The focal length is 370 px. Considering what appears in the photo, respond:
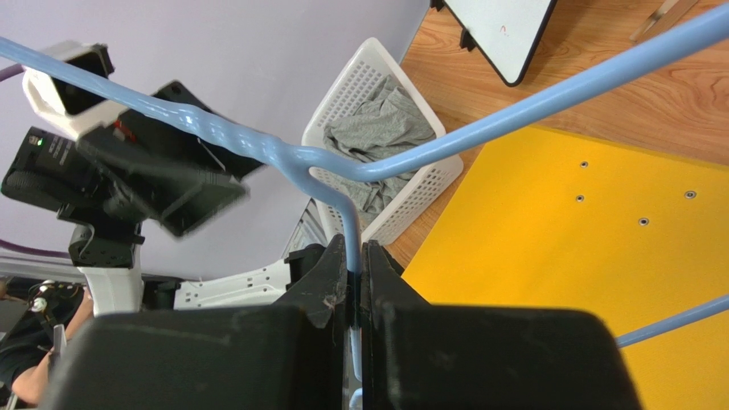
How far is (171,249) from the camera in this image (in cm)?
81.4

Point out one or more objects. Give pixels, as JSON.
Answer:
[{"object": "wire", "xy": [513, 115]}]

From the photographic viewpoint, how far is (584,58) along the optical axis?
1.490 feet

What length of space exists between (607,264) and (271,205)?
708 mm

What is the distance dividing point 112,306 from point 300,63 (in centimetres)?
54.2

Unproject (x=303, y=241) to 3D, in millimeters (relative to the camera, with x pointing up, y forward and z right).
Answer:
(-90, 884, -136)

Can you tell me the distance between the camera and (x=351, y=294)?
97 millimetres

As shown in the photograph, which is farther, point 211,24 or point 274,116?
point 274,116

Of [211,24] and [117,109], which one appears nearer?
[117,109]

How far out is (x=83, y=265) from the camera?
390 millimetres

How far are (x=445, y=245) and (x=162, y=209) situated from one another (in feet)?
0.945

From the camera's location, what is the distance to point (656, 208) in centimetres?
28.6

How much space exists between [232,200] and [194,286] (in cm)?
39.4

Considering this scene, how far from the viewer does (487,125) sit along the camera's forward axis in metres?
0.078

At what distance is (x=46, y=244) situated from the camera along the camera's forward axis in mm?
681

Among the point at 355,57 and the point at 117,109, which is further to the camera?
the point at 355,57

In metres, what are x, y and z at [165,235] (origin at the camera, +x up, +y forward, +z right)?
(-0.069, 0.794, -0.423)

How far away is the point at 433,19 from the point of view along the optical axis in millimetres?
714
